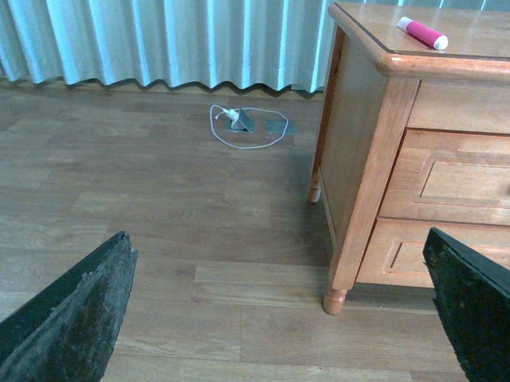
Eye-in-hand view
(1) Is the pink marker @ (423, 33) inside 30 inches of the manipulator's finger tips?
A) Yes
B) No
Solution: A
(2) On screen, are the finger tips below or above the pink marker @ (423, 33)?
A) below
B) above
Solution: A
